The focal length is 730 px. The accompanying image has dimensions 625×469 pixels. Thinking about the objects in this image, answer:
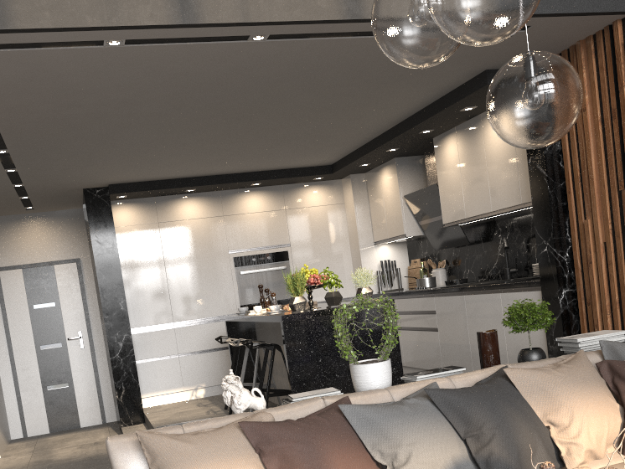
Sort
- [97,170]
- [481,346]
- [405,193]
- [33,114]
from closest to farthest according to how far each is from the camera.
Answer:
1. [481,346]
2. [33,114]
3. [97,170]
4. [405,193]

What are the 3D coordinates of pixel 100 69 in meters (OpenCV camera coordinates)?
(-1.15, -0.88, 4.15)

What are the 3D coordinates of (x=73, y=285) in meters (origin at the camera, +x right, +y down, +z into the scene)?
(-2.90, 0.61, 8.89)

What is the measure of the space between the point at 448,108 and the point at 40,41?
3.25 meters

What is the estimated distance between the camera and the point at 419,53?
1.83 metres

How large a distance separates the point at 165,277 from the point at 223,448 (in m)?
5.52

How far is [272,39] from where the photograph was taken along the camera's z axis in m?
4.11

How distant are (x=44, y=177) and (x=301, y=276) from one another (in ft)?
9.31

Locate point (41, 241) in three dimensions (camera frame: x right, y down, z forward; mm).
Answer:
(-3252, 90, 8867)

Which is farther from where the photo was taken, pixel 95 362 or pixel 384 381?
pixel 95 362

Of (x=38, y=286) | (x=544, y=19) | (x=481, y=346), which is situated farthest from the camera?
(x=38, y=286)

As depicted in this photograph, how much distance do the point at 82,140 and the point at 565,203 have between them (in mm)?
3541

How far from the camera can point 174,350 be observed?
814 cm

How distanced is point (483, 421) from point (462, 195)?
3.79 metres

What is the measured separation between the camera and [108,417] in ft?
29.0

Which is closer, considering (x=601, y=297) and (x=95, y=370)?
(x=601, y=297)

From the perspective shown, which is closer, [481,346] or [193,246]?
[481,346]

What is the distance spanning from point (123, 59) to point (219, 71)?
2.09 ft

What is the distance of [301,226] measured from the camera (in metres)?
8.74

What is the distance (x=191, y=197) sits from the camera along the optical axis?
8.39 metres

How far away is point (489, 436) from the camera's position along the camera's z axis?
304 centimetres

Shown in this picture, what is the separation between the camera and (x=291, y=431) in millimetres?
2899

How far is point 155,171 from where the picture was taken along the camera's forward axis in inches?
289
